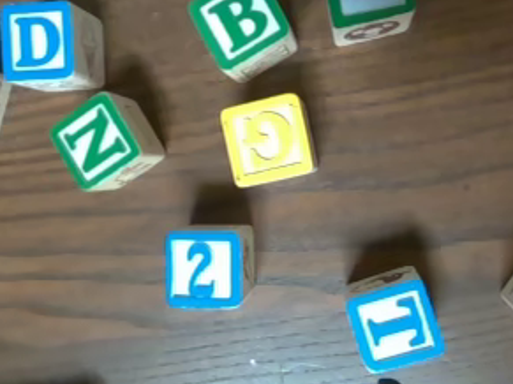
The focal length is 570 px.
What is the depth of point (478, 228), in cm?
23.3
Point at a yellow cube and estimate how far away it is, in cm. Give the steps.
Pixel: (270, 138)
Opposite edges: (226, 149), (309, 131)
Size in the image = sqrt((309 - 226)^2 + (149 - 131)^2) = 85 px
Physical size ≈ 3.2 cm
Distance from the camera = focal length * physical size / size in the image = 570 * 3.2 / 85 = 21.5 cm
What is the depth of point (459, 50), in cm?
22.8
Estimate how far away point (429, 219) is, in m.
0.24
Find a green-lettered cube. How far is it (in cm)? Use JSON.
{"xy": [104, 141], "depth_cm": 22.2}
